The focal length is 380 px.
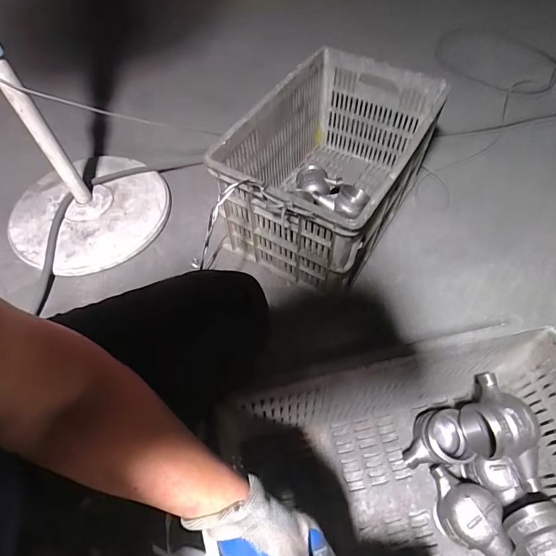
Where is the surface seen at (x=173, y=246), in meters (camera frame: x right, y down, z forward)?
(-0.237, -0.071, 0.858)

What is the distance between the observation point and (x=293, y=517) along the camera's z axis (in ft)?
1.141

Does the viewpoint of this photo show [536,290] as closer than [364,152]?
Yes

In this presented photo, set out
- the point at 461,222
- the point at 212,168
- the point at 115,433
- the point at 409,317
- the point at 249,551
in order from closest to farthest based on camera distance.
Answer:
the point at 115,433
the point at 249,551
the point at 212,168
the point at 409,317
the point at 461,222

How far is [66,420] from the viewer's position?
26.5 centimetres

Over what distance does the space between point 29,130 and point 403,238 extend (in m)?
0.832

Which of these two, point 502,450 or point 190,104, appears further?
point 190,104

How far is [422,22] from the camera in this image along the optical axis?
1237 mm

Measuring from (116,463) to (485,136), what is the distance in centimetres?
113.2

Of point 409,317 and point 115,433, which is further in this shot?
point 409,317

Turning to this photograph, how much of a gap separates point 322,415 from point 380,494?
15.8 centimetres

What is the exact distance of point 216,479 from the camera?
32.3 centimetres

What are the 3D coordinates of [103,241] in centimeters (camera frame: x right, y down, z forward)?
(-39.5, -8.3, 85.5)

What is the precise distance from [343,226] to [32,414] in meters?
0.468

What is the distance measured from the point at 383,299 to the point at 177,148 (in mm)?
676

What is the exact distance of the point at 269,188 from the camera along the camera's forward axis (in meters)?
0.614

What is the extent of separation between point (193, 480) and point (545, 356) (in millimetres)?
474

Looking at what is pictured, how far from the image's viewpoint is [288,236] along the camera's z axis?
70.7 centimetres

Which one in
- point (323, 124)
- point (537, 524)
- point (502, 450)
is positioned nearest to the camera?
point (537, 524)

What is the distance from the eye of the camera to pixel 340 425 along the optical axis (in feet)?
2.203

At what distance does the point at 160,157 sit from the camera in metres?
1.079

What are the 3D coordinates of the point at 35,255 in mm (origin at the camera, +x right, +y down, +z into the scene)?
(-546, -50, 853)

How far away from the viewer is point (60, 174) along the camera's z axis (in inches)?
33.97
